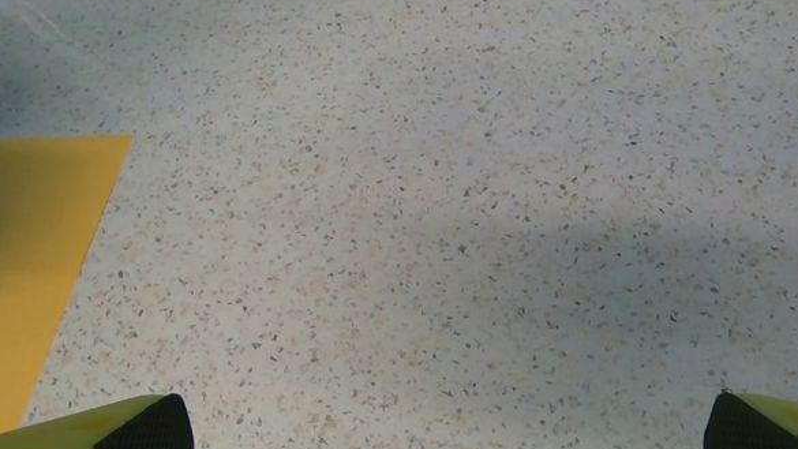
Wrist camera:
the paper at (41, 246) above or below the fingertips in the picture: above
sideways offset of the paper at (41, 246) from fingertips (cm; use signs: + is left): +23.6
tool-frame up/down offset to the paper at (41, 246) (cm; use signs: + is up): -7.7
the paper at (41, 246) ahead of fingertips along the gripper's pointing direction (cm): 20.4
